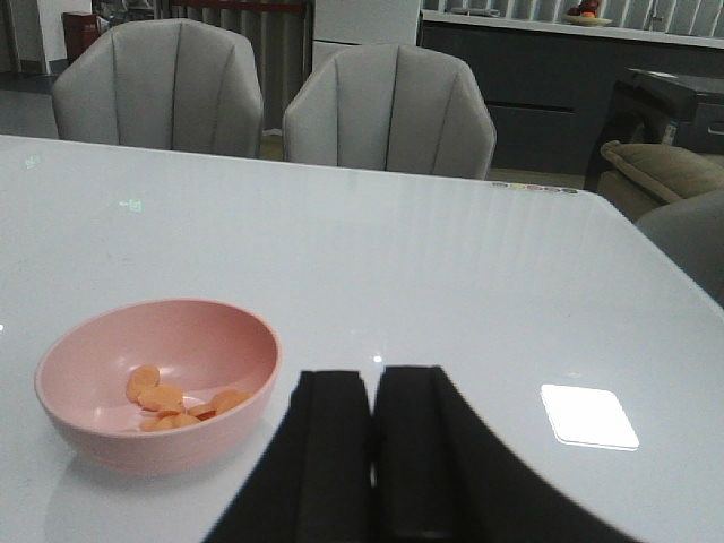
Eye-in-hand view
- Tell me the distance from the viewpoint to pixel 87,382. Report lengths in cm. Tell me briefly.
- From the viewpoint of this photo, pixel 87,382 is 35.1 centimetres away.
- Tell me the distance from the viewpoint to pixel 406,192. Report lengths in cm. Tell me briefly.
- From the viewpoint of this photo, pixel 406,192 is 82.8 centimetres away.
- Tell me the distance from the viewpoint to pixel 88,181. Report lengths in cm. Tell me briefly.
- From the viewpoint of this photo, pixel 88,181 is 76.3 centimetres away.
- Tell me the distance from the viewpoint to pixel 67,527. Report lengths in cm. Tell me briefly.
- From the viewpoint of this photo, pixel 67,527 is 29.0 centimetres away.
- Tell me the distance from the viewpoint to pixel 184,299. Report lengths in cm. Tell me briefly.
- From the viewpoint of this photo, pixel 184,299 is 39.6 centimetres away.
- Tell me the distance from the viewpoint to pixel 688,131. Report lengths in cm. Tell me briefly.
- From the viewpoint of this photo, pixel 688,131 is 157.1 centimetres away.
